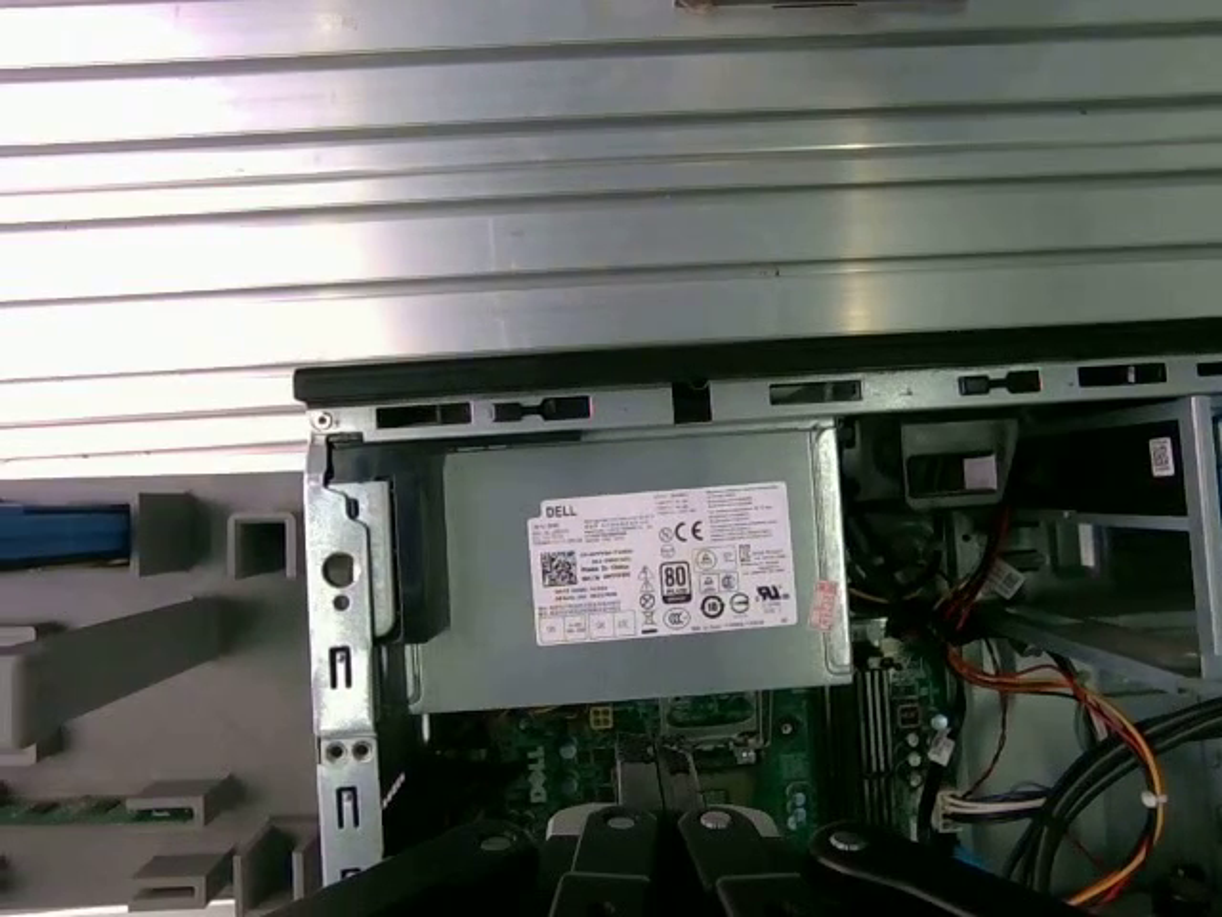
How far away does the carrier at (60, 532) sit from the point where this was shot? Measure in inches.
11.5 in.

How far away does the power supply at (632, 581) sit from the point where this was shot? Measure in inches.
8.7 in.

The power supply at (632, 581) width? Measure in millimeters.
75 mm.

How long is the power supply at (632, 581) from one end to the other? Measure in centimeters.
11.6 cm.

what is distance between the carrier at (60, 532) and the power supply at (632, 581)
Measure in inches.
9.1 in.

